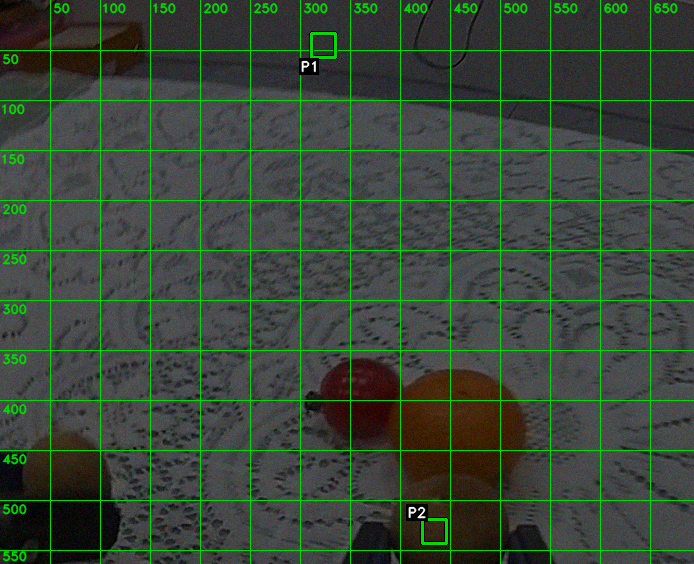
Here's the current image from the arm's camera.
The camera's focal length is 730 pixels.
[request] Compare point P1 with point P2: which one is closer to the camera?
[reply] Point P2
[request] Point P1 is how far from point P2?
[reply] 1.794 m
